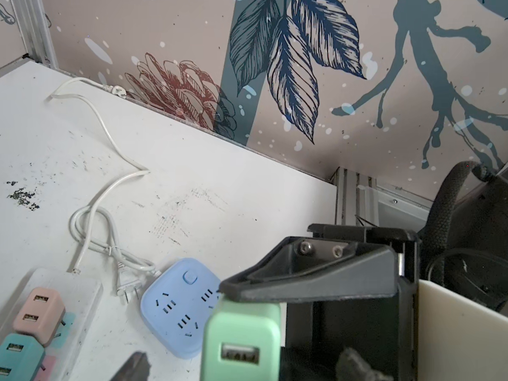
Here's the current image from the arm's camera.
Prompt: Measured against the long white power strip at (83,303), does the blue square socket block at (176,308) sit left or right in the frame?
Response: right

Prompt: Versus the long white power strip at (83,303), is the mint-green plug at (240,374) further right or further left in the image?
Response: right

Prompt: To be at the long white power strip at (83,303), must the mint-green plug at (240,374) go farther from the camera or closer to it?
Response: farther

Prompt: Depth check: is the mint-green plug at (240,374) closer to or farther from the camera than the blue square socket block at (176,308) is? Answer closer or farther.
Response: closer

